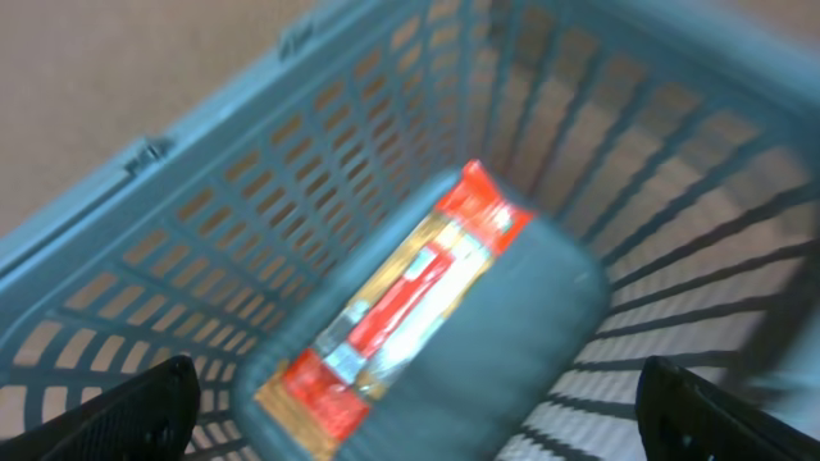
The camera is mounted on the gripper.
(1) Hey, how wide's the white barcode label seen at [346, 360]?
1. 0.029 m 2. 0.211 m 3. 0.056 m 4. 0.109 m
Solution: 1
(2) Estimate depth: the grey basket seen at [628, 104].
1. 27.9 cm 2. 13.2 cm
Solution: 1
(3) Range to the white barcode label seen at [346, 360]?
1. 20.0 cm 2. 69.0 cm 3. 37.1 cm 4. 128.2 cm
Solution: 3
